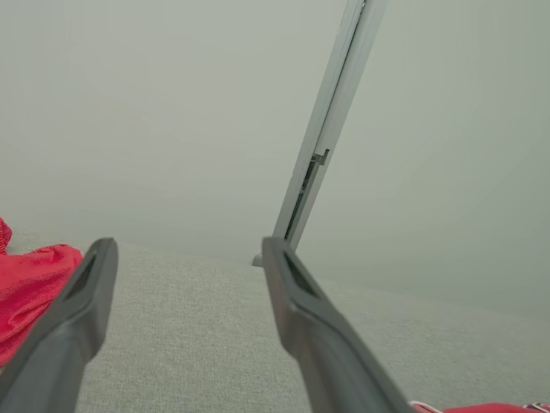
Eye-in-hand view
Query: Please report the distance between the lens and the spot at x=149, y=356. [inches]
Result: 11.1in
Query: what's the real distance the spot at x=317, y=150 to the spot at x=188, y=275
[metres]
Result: 0.472m
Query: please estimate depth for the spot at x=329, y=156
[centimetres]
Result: 81.3cm
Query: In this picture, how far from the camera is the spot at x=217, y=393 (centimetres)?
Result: 27.2cm
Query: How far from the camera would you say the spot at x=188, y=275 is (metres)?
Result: 0.423m
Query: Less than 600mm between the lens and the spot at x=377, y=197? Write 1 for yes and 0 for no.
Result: 0
